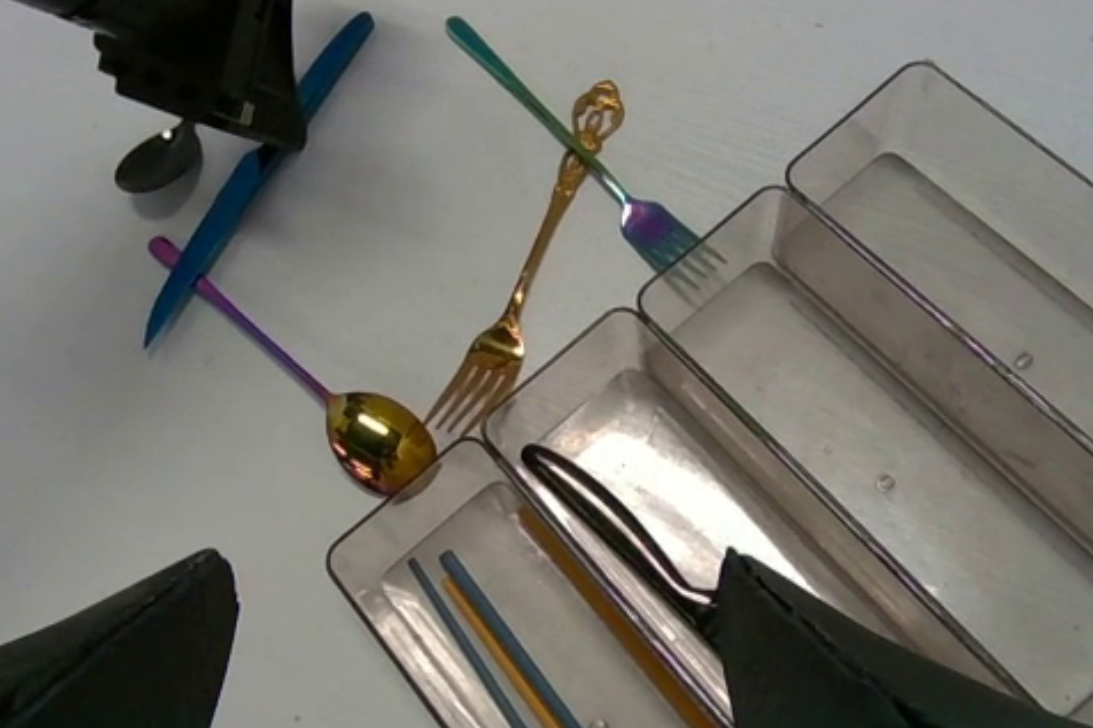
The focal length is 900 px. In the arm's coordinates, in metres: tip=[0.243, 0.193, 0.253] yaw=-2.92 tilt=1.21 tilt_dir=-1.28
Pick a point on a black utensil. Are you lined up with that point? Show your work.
Black utensil: at (168, 155)
Going straight down, the gripper lands at: (607, 688)
Gap right in the image ≈ -0.222 m
Gap up in the image ≈ 0.275 m
Image right, in the arm's axes = (cos(yaw), sin(yaw)) = (cos(-2.92), sin(-2.92)) = (-0.976, -0.220)
Image up, in the arm's axes = (-sin(yaw), cos(yaw)) = (0.220, -0.976)
Move = gap right * image right + gap up * image up = -0.222 * (-0.976, -0.220) + 0.275 * (0.220, -0.976) = (0.277, -0.220) m
Goal = tip + move = (0.243, 0.193) + (0.277, -0.220) = (0.520, -0.027) m
Distance to move = sqrt(0.277^2 + (-0.220)^2) = 0.354 m
Lined up (within 0.02 m)? 0.354 >= 0.02, so no
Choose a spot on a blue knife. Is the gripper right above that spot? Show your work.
Blue knife: at (260, 161)
Going straight down, the gripper lands at: (607, 688)
Gap right in the image ≈ -0.175 m
Gap up in the image ≈ 0.270 m
Image right, in the arm's axes = (cos(yaw), sin(yaw)) = (cos(-2.92), sin(-2.92)) = (-0.976, -0.220)
Image up, in the arm's axes = (-sin(yaw), cos(yaw)) = (0.220, -0.976)
Move = gap right * image right + gap up * image up = -0.175 * (-0.976, -0.220) + 0.270 * (0.220, -0.976) = (0.230, -0.225) m
Goal = tip + move = (0.243, 0.193) + (0.230, -0.225) = (0.473, -0.032) m
Distance to move = sqrt(0.230^2 + (-0.225)^2) = 0.322 m
Lined up (within 0.02 m)? 0.322 >= 0.02, so no
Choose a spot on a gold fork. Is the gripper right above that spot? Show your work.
Gold fork: at (483, 380)
Going straight down, the gripper lands at: (607, 688)
Gap right in the image ≈ -0.053 m
Gap up in the image ≈ 0.140 m
Image right, in the arm's axes = (cos(yaw), sin(yaw)) = (cos(-2.92), sin(-2.92)) = (-0.976, -0.220)
Image up, in the arm's axes = (-sin(yaw), cos(yaw)) = (0.220, -0.976)
Move = gap right * image right + gap up * image up = -0.053 * (-0.976, -0.220) + 0.140 * (0.220, -0.976) = (0.083, -0.125) m
Goal = tip + move = (0.243, 0.193) + (0.083, -0.125) = (0.326, 0.068) m
Distance to move = sqrt(0.083^2 + (-0.125)^2) = 0.150 m
Lined up (within 0.02 m)? 0.150 >= 0.02, so no
